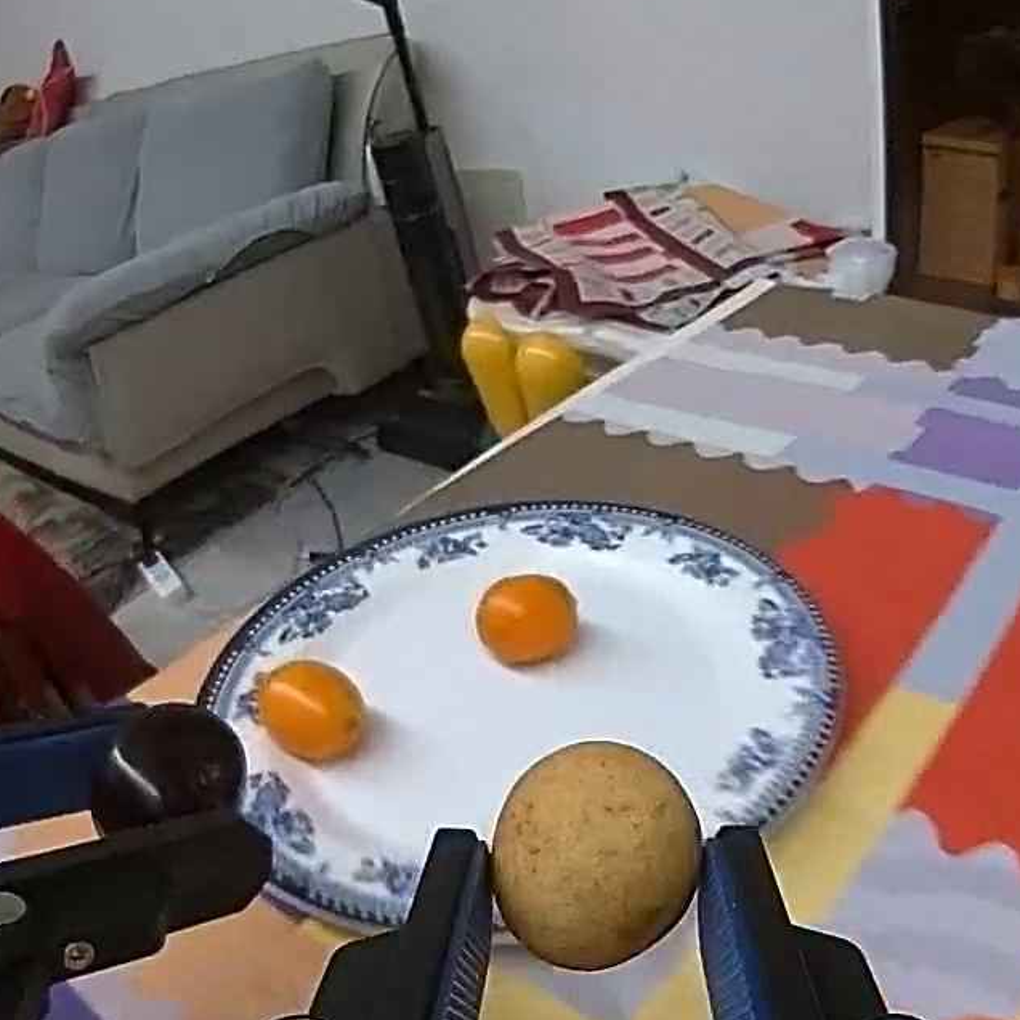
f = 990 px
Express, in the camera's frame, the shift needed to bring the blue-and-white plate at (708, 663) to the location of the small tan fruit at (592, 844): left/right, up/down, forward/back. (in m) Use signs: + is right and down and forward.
-0.04, 0.01, -0.23
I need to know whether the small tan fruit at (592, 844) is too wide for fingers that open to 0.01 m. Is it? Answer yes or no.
yes
